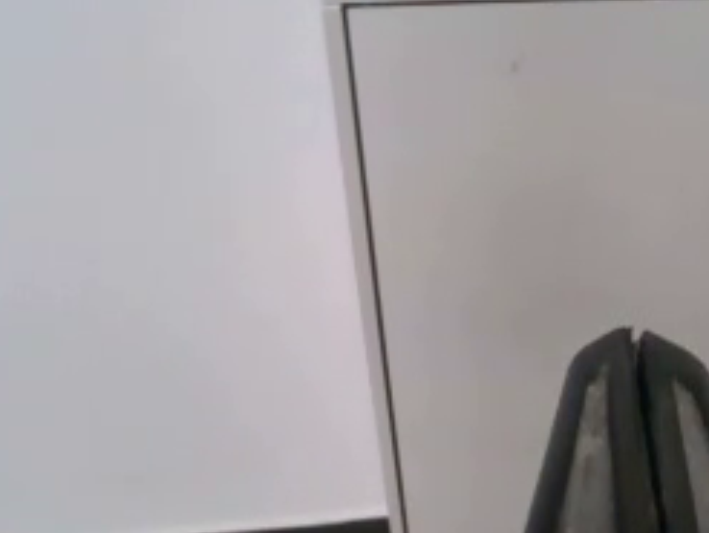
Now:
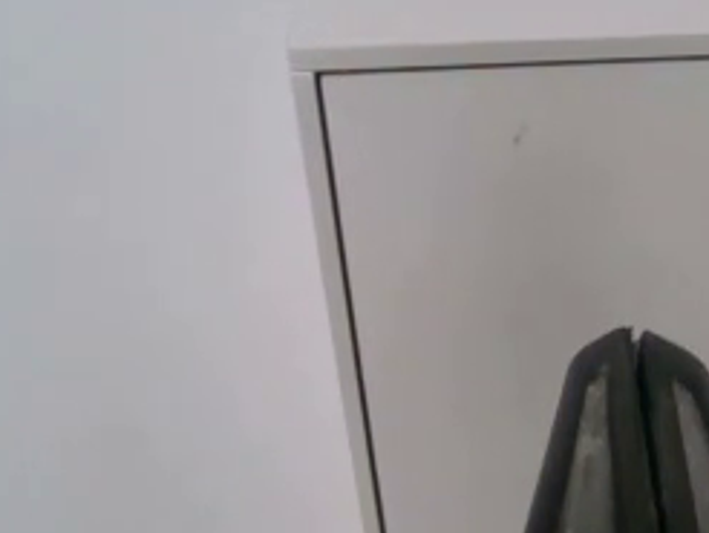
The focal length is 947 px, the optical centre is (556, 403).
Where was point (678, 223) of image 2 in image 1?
[656, 146]
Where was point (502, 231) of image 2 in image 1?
[503, 151]
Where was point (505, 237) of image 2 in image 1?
[505, 157]
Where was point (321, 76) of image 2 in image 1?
[347, 9]
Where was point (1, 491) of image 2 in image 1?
[36, 430]
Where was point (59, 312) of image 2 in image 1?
[94, 257]
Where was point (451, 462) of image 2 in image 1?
[457, 368]
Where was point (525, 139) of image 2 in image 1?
[523, 67]
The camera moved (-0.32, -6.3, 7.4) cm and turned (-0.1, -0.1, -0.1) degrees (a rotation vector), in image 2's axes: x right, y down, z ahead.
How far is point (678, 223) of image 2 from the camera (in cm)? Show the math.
In image 1: (656, 146)
Lens distortion: small
Without the rotation = (656, 146) rotated by (0.1, 0.1, 0.1) degrees = (658, 144)
Disparity in y = 144 - 223 = -79 px
Pixels from centre = 144 - 403 = -259 px
Depth = (focal length × move down - pixels from centre × move ahead) / disparity = (947 × (-6.3) - (-259) × 7.4) / (-79) = (-5966.1 - (-1916.6)) / (-79) = -4049.5 / (-79) = 51.3 cm
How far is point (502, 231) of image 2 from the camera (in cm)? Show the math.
In image 1: (503, 151)
Lens distortion: small
Without the rotation = (503, 151) rotated by (0.1, 0.1, 0.1) degrees = (505, 149)
Disparity in y = 149 - 231 = -82 px
Pixels from centre = 149 - 403 = -254 px
Depth = (focal length × move down - pixels from centre × move ahead) / disparity = (947 × (-6.3) - (-254) × 7.4) / (-82) = (-5966.1 - (-1879.6)) / (-82) = -4086.5 / (-82) = 49.8 cm
